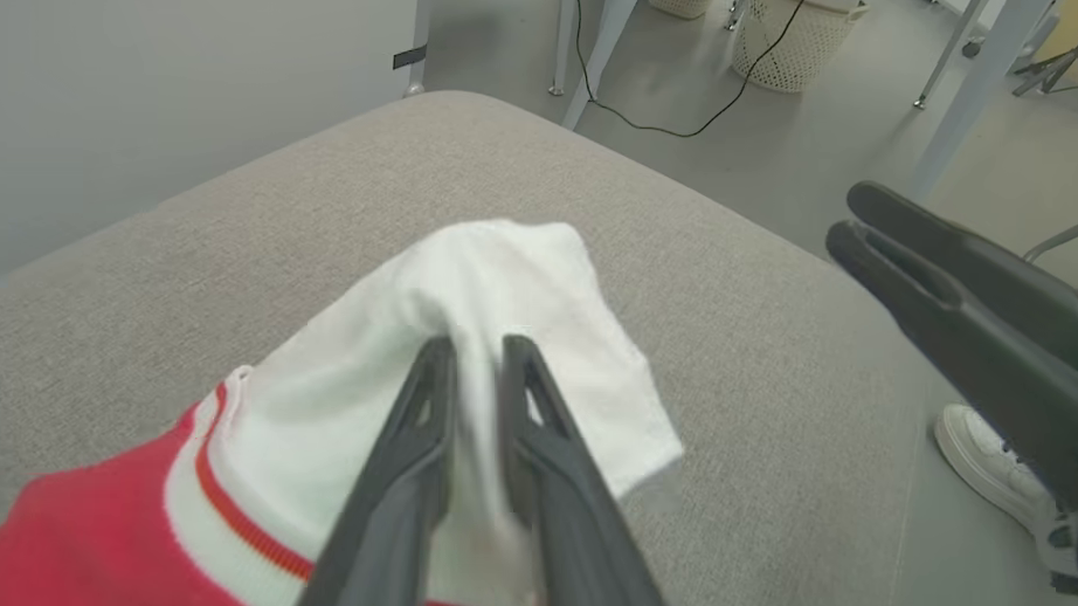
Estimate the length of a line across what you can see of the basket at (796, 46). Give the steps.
Actual size ~ 25.8 cm
Edges: (789, 93), (804, 5)
Apparent size = sqrt((804 - 789)**2 + (93 - 5)**2) = 89 px
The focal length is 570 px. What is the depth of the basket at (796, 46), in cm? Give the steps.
Depth = focal length * actual size / apparent size = 570 * 25.8 / 89 = 165.2 cm
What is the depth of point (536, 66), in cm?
172.1
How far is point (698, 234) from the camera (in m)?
0.499
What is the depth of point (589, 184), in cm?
51.8
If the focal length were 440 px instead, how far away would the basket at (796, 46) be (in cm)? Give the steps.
Depth = focal length * actual size / apparent size = 440 * 25.8 / 89 = 127.6 cm
